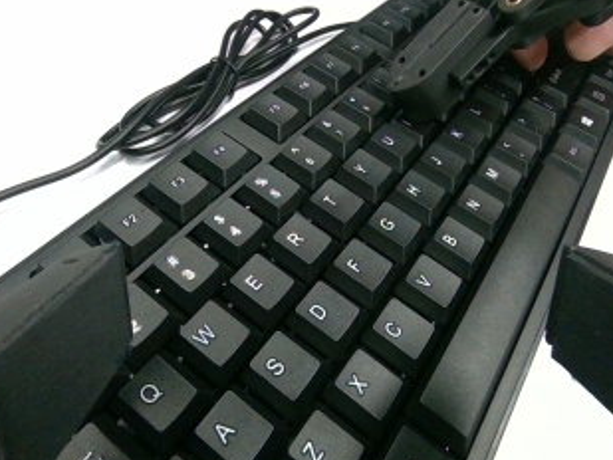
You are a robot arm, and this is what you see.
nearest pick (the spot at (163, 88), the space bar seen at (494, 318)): space bar seen at (494, 318)
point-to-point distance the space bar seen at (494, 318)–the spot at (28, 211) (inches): 6.0
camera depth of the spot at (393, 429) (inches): 4.1
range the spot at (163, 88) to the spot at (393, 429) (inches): 6.0
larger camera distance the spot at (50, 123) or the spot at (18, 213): spot at (50, 123)
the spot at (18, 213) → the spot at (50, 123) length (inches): 1.7
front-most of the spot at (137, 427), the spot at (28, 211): spot at (137, 427)
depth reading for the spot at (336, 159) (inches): 5.8
